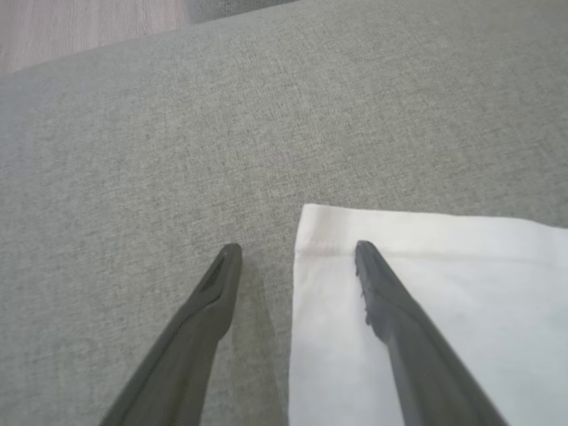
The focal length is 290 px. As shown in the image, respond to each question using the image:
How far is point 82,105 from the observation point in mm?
162

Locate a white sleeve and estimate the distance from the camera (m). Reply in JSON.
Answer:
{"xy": [481, 308], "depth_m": 0.096}

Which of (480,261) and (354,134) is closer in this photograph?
(480,261)

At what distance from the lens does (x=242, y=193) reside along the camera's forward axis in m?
0.128

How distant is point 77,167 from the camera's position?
0.147 metres

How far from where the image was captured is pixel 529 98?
132mm

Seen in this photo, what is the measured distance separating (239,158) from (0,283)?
4.75 inches

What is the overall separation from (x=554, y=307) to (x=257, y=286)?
0.104 meters

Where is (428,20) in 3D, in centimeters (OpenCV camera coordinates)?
(8.5, -11.3, 16.0)

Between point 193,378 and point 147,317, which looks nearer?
point 193,378

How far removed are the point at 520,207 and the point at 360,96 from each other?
87mm

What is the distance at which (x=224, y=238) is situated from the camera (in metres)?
0.120

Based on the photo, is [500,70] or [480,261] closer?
[480,261]

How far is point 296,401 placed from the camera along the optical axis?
94mm

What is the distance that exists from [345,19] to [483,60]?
8.0cm

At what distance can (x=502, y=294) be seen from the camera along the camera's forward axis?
9.6 centimetres

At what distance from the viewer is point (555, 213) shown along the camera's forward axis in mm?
109

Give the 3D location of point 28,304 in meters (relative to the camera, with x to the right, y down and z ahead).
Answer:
(-0.108, 0.039, 0.123)
